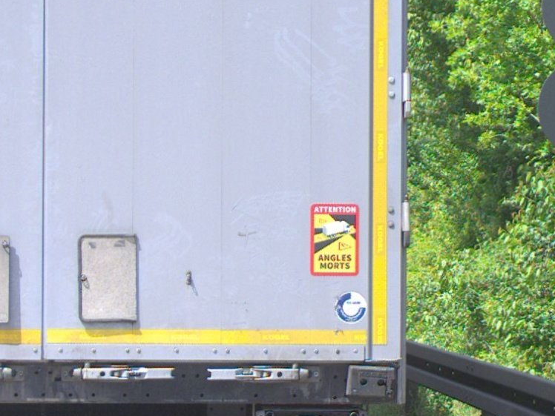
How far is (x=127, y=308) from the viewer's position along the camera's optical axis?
903cm

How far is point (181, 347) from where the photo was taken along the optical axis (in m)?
8.80

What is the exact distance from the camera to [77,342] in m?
8.76

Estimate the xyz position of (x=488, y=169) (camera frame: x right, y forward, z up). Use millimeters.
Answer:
(3330, 40253, 607)

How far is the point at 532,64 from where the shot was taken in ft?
89.0

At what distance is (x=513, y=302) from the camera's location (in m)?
29.8

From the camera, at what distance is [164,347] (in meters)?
8.80

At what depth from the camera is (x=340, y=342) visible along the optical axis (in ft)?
28.9

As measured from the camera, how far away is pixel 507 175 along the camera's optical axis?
36.8 m

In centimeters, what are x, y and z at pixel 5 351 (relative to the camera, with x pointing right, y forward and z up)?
(-94, 874, -49)

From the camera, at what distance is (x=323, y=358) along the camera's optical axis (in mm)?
8867

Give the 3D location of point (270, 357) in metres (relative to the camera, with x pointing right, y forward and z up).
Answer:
(-0.02, 8.83, -0.52)
